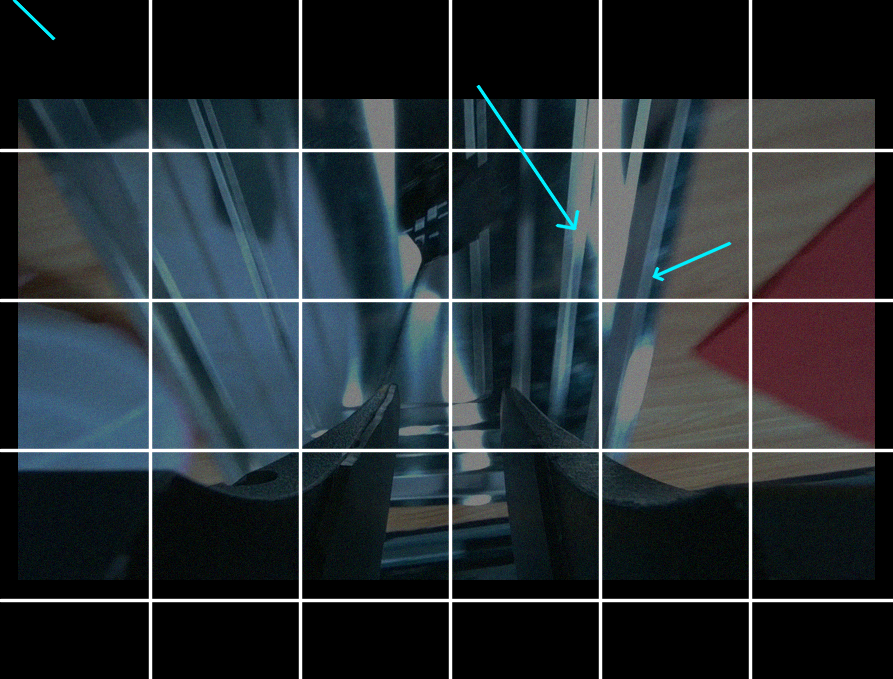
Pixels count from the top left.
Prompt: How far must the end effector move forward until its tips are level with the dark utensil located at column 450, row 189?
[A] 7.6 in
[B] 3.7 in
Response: B

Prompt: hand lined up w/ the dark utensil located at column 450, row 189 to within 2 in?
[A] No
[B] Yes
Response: B

